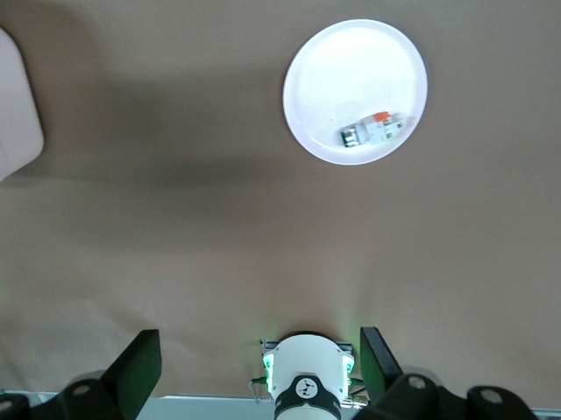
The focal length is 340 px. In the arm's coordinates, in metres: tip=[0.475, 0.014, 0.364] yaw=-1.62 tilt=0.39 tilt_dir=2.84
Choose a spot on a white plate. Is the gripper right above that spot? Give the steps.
White plate: pixel (359, 69)
Spot straight below the gripper: (297, 135)
Error right in the image ≈ 0.080 m
Error up in the image ≈ 0.085 m
Image right, in the arm's axes = (cos(yaw), sin(yaw)) = (cos(-1.62), sin(-1.62)) = (-0.049, -0.999)
Image up, in the arm's axes = (-sin(yaw), cos(yaw)) = (0.999, -0.049)
Move = error right * image right + error up * image up = 0.080 * (-0.049, -0.999) + 0.085 * (0.999, -0.049) = (0.081, -0.084) m
Goal = tip + move = (0.475, 0.014) + (0.081, -0.084) = (0.556, -0.070) m
Length of the move = sqrt(0.081^2 + (-0.084)^2) = 0.117 m
Lined up (within 0.02 m)? 0.117 >= 0.02, so no
